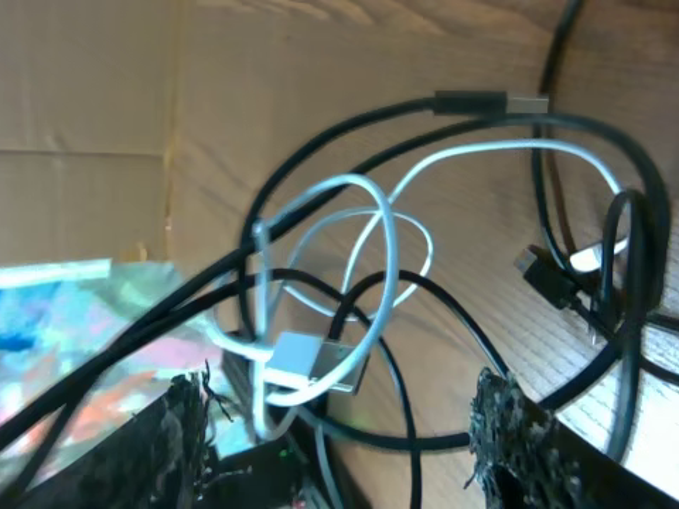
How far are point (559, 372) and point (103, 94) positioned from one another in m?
0.757

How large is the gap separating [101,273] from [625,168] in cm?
87.5

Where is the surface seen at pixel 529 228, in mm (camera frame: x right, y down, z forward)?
(104, -14, 252)

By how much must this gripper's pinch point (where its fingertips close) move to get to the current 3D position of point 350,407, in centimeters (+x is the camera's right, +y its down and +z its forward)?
(1.2, 10.3, 31.6)

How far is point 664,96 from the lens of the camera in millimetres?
196

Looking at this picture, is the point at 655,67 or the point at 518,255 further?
the point at 518,255

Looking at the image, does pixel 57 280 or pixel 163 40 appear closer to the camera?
pixel 163 40

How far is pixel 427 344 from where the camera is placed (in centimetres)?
32.5

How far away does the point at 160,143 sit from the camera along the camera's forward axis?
806 mm

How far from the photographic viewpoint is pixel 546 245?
245 millimetres

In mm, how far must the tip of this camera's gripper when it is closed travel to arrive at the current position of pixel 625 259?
182

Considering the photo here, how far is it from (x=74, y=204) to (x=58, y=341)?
0.937 feet

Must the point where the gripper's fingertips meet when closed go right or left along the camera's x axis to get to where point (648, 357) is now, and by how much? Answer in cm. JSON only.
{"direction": "right", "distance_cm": 14.2}

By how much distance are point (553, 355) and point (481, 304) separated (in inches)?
2.02

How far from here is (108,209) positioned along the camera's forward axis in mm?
811

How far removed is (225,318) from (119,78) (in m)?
0.427

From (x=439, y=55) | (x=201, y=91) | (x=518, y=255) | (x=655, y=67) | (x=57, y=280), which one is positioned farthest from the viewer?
(x=57, y=280)

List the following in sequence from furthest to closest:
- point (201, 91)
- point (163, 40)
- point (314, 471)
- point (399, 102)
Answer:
point (163, 40) > point (201, 91) > point (314, 471) > point (399, 102)

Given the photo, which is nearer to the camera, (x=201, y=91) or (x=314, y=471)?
(x=314, y=471)

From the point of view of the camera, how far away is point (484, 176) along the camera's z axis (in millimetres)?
274

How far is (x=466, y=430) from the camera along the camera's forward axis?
30.2cm

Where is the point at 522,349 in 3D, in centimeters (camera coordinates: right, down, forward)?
(10.4, 5.4, 26.3)

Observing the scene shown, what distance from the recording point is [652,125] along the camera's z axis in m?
0.201

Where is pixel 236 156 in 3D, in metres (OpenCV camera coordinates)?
(-0.129, -0.123, 0.571)

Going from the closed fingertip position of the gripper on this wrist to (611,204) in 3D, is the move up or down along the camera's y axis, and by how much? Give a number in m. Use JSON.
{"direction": "up", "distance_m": 0.058}

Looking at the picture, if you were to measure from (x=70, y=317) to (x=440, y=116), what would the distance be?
83.9 centimetres

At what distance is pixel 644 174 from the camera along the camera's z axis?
205mm
